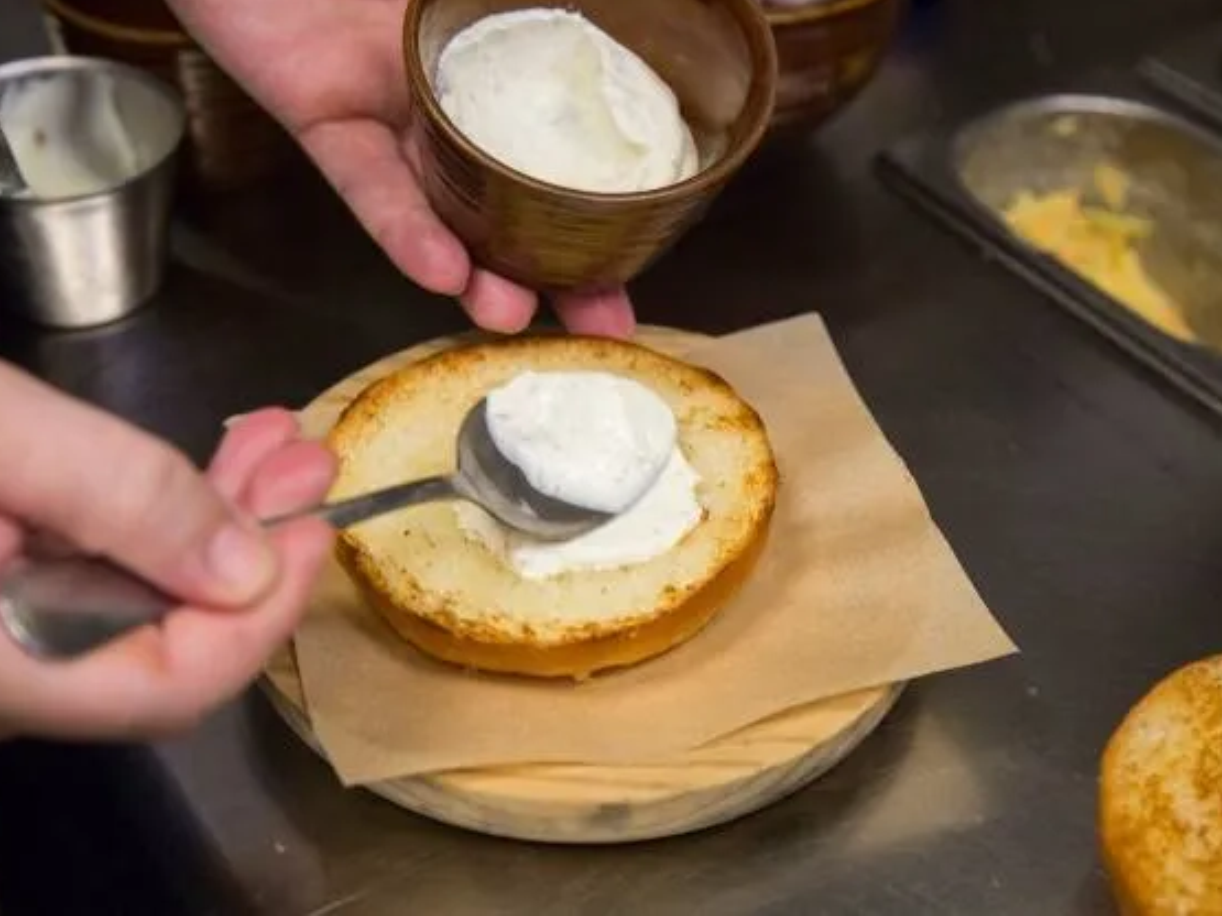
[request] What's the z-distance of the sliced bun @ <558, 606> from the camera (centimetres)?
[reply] 67 centimetres
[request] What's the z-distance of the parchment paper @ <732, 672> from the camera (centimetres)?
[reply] 68 centimetres
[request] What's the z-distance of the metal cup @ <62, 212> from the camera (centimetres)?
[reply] 77 centimetres
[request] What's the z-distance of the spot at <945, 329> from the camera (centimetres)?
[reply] 83 centimetres
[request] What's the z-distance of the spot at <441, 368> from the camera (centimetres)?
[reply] 74 centimetres
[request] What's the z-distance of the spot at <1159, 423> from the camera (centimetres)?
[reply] 79 centimetres
